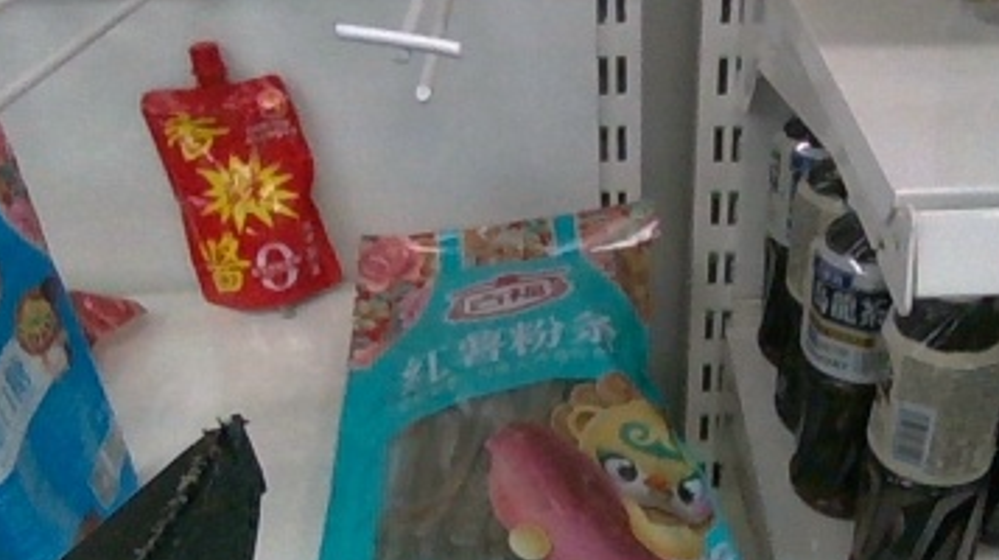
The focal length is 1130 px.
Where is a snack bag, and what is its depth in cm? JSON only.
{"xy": [230, 138], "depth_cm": 70.6}
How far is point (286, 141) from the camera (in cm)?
71.3
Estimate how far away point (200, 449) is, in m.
0.093
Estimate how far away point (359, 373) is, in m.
0.663
